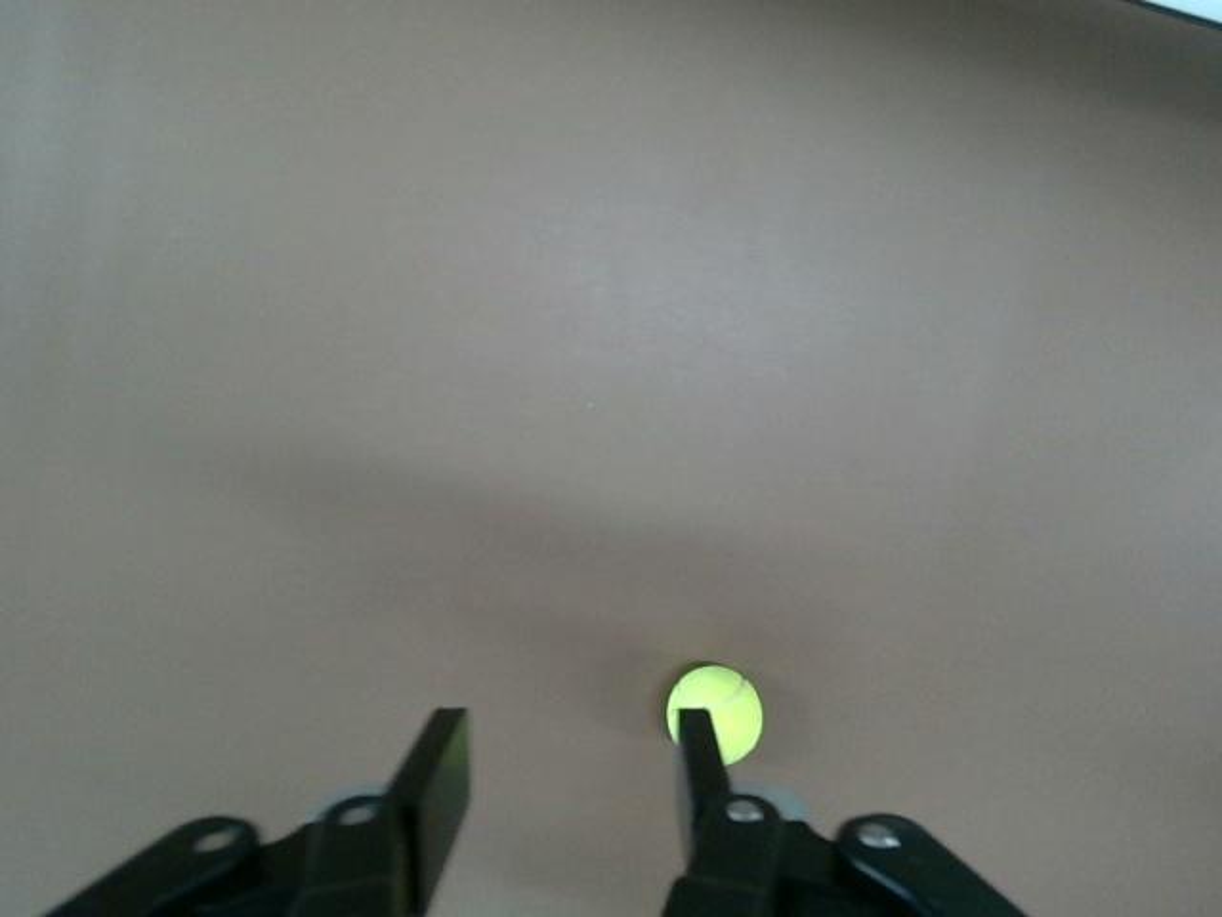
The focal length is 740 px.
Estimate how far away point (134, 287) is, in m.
0.500
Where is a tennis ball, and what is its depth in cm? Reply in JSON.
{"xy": [715, 688], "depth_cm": 52.0}
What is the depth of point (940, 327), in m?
0.510
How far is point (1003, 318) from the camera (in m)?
0.510
